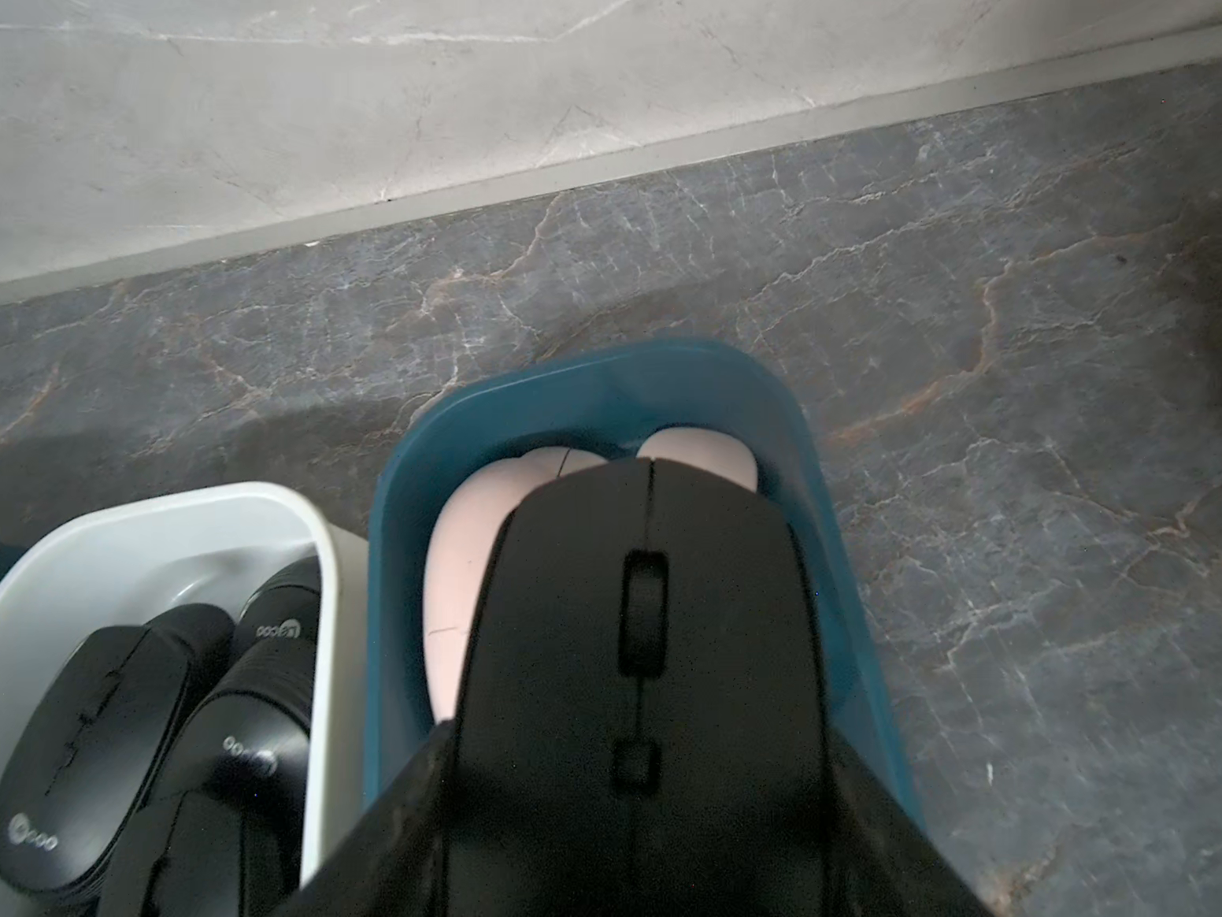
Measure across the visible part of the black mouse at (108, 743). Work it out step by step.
True span ≈ 5.5 cm
Opposite edges: (38, 704), (157, 771)
Apparent span = √((157 - 38)² + (771 - 704)²) = 137 px
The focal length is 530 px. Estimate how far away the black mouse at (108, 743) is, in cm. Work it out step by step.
Depth = focal length · true span / apparent span = 530 · 5.5 / 137 = 21.3 cm
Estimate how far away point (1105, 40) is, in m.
0.295
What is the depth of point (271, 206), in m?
0.358
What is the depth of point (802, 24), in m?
0.278
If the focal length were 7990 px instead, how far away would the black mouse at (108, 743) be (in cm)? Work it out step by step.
Depth = focal length · true span / apparent span = 7990 · 5.5 / 137 = 320.8 cm
